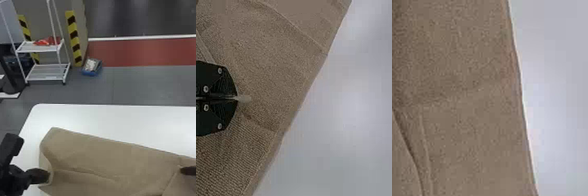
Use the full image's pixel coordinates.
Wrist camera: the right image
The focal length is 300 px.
Find the distance between the spot at pixel [435, 97] and the camera. Answer in inches.
13.3
Please compare the spot at pixel [476, 17] and the spot at pixel [521, 65] and say which is nearer to the camera.
spot at pixel [476, 17]
Which sits closer to the camera, the spot at pixel [520, 117] or the towel near [458, 39], in this frame?
towel near [458, 39]
